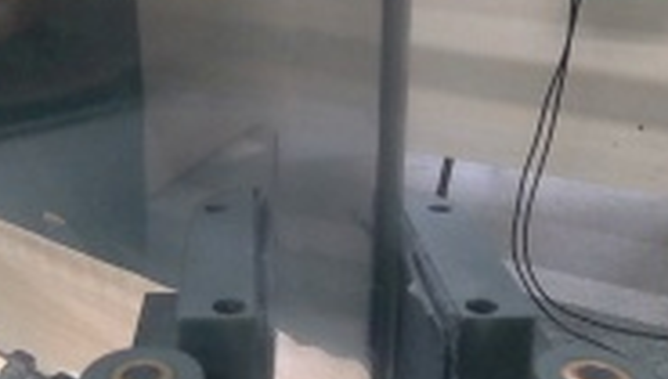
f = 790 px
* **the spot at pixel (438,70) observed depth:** 136.1 centimeters.
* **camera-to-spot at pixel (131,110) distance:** 10.9 centimeters.
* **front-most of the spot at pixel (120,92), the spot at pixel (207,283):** The spot at pixel (207,283).
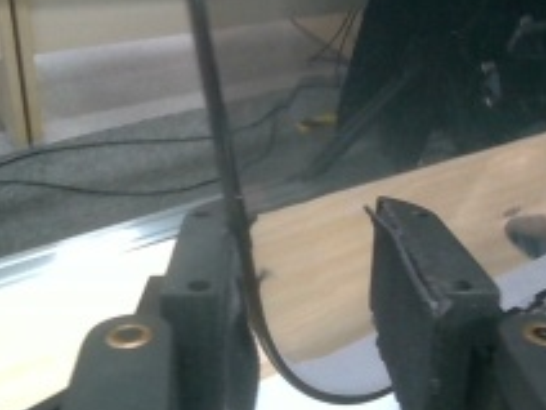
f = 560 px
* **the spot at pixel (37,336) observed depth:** 23.0 centimeters.
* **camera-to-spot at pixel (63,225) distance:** 118.4 centimeters.
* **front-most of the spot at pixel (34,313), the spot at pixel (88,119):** The spot at pixel (34,313).
